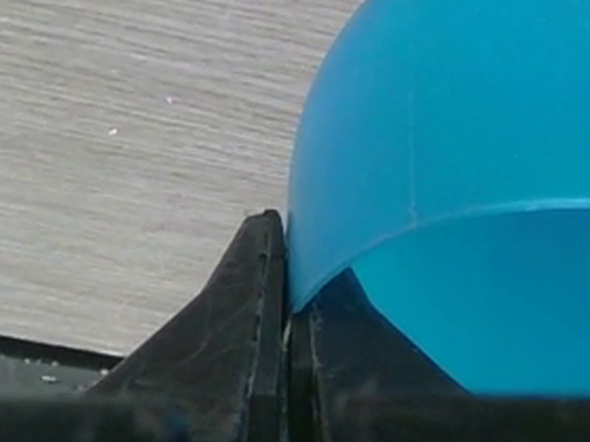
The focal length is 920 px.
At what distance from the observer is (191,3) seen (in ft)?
0.902

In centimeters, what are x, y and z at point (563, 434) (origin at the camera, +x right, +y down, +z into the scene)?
(1.0, 0.8, 3.4)

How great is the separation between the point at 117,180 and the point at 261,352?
237 millimetres

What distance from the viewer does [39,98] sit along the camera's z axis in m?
0.297

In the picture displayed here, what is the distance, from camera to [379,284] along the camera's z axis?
0.509 ft

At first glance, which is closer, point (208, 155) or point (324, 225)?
point (324, 225)

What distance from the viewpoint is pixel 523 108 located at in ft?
0.347

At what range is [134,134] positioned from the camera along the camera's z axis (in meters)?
0.305

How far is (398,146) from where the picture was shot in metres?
0.109

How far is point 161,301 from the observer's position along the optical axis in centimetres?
35.5

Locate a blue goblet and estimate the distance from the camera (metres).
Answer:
(550, 153), 0.099 metres

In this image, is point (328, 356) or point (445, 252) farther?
point (445, 252)

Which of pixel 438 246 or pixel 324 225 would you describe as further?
pixel 438 246

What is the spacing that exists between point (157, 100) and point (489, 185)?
21.3 centimetres

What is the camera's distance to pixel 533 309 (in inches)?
6.16

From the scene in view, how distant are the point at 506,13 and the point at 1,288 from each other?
274mm

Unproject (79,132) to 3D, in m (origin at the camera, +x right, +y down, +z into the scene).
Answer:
(-0.072, -0.030, 0.306)

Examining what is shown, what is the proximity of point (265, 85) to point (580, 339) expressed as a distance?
0.165 m
